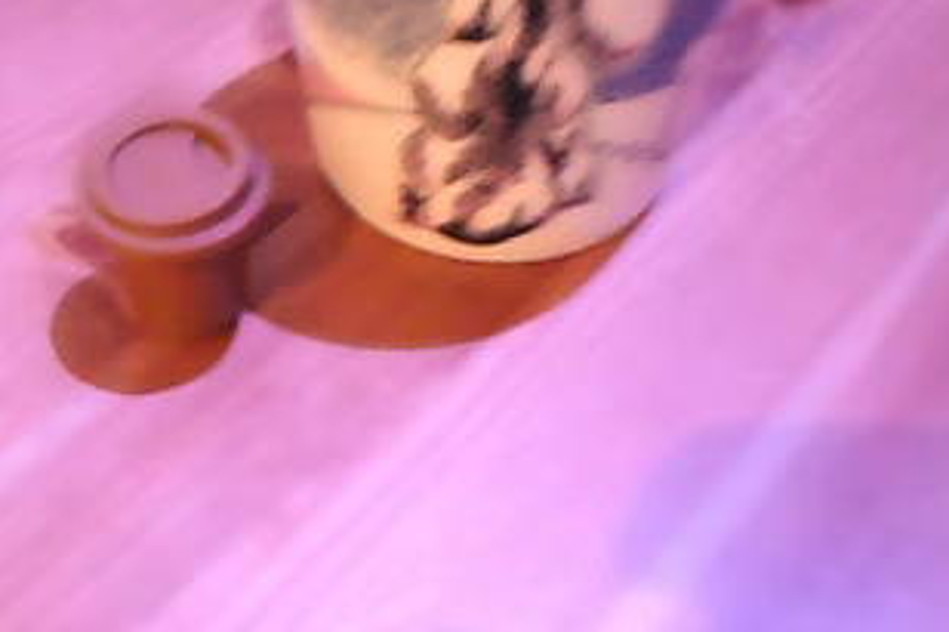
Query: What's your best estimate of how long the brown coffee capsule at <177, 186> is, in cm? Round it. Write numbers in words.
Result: four centimetres
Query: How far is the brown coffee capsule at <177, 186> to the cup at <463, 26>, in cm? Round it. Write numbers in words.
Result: five centimetres
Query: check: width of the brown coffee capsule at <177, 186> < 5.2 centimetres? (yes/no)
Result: yes
